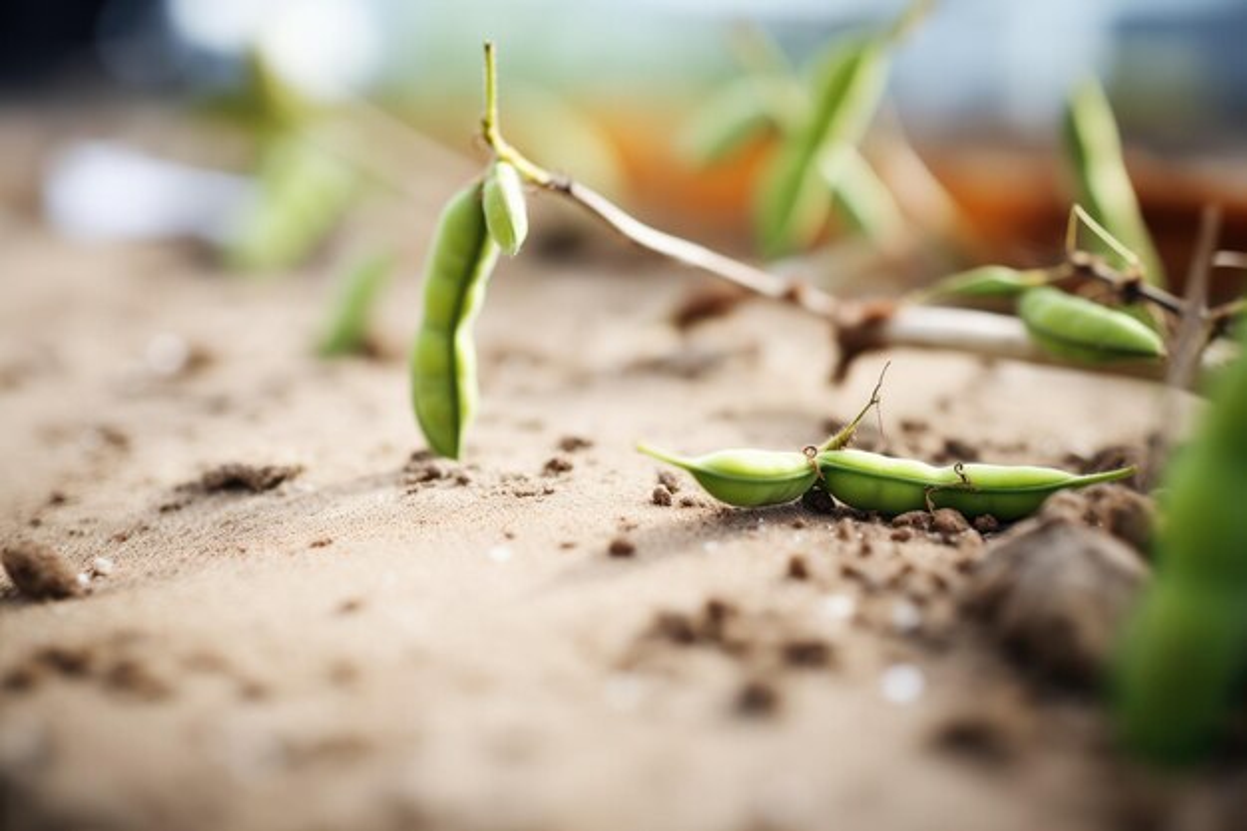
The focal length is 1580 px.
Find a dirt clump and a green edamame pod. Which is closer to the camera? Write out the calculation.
Dirt clump: at (1056, 596), depth ≈ 23.6 cm
Green edamame pod: at (945, 483), depth ≈ 28.1 cm
Compare the depths: 23.6 < 28.1
Closer to the camera: dirt clump
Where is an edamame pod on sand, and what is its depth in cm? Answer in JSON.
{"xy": [451, 321], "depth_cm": 29.8}
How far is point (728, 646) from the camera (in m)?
0.243
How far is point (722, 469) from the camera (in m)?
0.276
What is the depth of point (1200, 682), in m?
0.217
